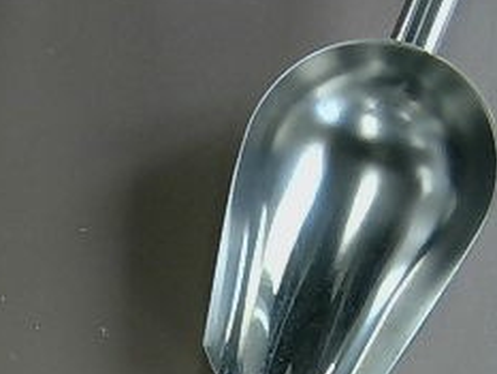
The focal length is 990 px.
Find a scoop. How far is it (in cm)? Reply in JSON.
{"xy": [367, 163], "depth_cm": 40.0}
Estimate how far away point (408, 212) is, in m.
0.394
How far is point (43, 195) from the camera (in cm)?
41.4
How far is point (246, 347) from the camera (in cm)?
39.5
